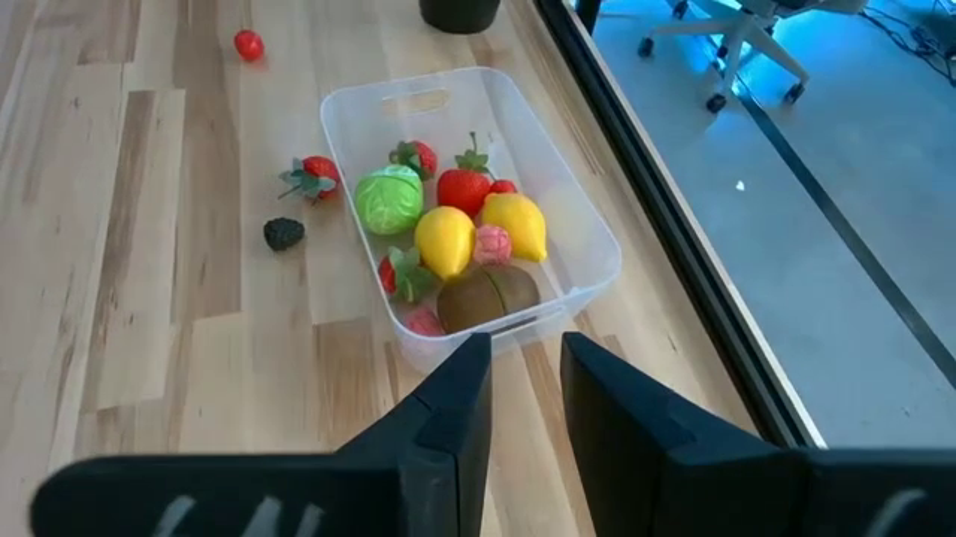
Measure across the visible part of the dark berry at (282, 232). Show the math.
Real span ≈ 2.8 cm
Edges: (264, 239), (304, 226)
Apparent span = √((304 − 264)² + (239 − 226)²) = 42 px
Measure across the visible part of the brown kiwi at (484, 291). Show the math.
Real span ≈ 6.4 cm
Edges: (437, 309), (529, 276)
Apparent span = √((529 − 437)² + (309 − 276)²) = 98 px
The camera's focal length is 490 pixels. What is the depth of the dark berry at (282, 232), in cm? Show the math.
Depth = focal length × real span ÷ apparent span = 490 × 2.8 ÷ 42 = 32.7 cm
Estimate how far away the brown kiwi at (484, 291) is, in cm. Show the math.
Depth = focal length × real span ÷ apparent span = 490 × 6.4 ÷ 98 = 32.0 cm
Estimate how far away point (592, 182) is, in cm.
41.6
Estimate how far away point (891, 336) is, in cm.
140.7
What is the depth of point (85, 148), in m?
0.370
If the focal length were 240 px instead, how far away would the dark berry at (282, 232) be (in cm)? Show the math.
Depth = focal length × real span ÷ apparent span = 240 × 2.8 ÷ 42 = 16.0 cm
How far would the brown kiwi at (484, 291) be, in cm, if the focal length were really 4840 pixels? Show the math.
Depth = focal length × real span ÷ apparent span = 4840 × 6.4 ÷ 98 = 316.1 cm
